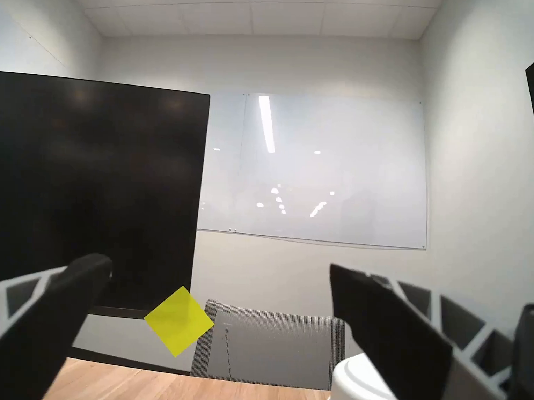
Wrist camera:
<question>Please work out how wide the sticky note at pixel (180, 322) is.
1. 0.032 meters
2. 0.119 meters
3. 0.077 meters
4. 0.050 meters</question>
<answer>3</answer>
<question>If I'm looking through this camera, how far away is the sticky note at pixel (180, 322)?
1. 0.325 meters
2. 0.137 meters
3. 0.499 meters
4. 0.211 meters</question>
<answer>3</answer>
